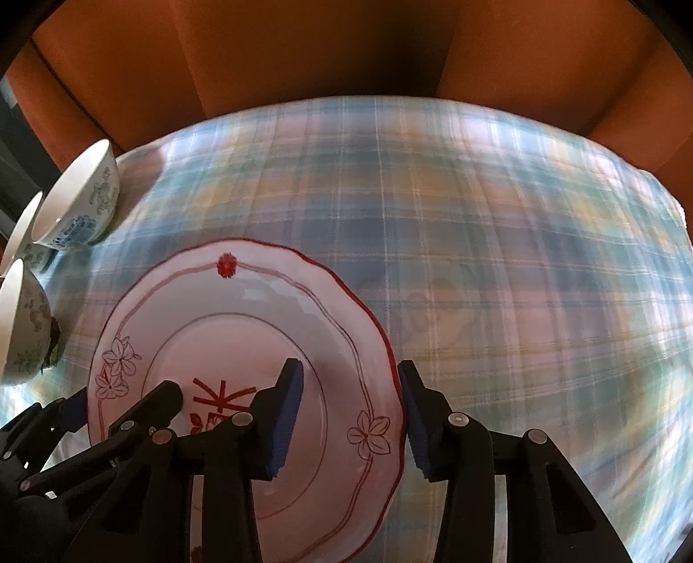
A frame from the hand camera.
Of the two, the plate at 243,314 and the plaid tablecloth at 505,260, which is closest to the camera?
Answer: the plate
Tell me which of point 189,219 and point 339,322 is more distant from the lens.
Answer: point 189,219
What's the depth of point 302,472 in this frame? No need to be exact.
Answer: 98 mm
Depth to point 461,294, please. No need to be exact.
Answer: 148 mm
